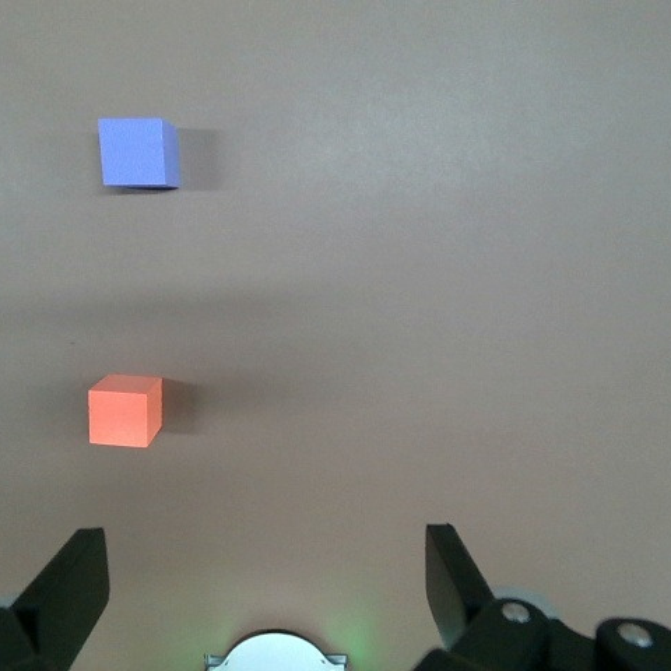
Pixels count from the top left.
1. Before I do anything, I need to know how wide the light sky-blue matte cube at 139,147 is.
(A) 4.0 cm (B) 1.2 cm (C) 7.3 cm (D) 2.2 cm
(C)
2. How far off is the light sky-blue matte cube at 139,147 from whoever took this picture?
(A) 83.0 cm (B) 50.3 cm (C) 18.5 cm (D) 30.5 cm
(B)
